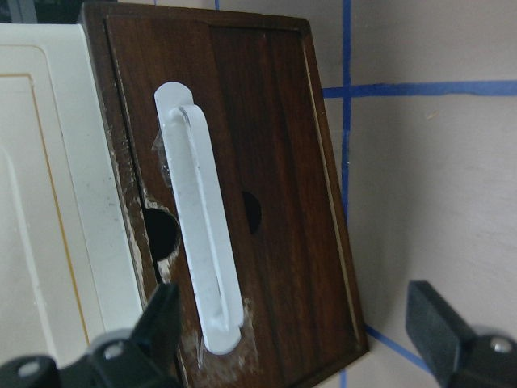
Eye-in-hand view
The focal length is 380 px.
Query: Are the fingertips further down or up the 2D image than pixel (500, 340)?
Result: up
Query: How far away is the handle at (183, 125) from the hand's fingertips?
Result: 159 mm
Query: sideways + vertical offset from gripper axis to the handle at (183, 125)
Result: left: 73 mm / up: 62 mm
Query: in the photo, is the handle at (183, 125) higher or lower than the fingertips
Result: higher
